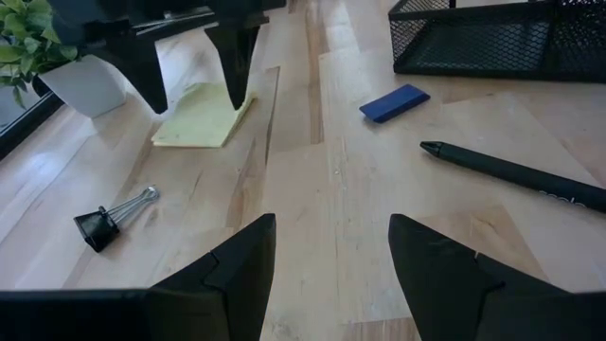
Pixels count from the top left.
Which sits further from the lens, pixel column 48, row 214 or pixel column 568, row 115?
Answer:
Pixel column 48, row 214 is farther.
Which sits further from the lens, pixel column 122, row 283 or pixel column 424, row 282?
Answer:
Pixel column 122, row 283 is farther.
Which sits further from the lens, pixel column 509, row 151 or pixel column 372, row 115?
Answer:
Pixel column 372, row 115 is farther.
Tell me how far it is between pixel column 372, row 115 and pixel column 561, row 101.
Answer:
It comes to 11.7 cm.
